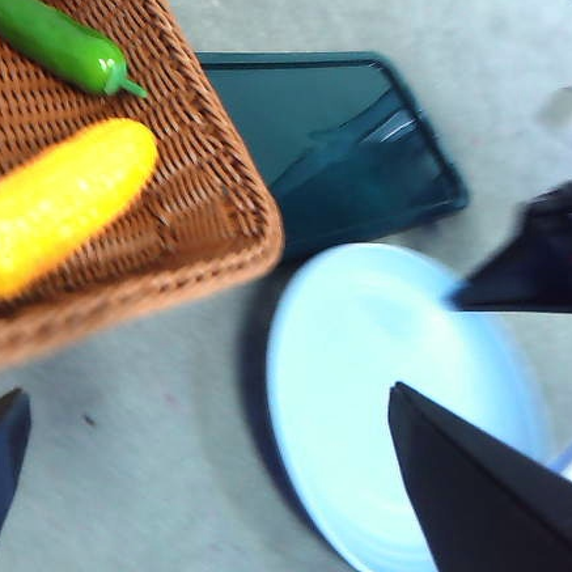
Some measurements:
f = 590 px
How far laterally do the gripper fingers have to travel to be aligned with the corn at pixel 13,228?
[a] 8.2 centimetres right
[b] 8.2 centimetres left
[b]

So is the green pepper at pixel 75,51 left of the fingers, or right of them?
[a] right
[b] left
[b]

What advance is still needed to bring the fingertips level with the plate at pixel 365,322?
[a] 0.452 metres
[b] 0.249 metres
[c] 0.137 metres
[b]

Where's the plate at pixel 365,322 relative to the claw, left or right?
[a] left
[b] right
[b]

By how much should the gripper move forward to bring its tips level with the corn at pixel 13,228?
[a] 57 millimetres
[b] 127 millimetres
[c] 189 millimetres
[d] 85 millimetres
[b]

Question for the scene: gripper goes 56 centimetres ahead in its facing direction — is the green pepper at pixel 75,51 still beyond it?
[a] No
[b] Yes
[a]

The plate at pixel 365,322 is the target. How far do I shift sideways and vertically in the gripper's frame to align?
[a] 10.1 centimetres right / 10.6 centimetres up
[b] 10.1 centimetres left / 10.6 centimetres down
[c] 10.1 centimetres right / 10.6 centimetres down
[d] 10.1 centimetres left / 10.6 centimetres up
[c]

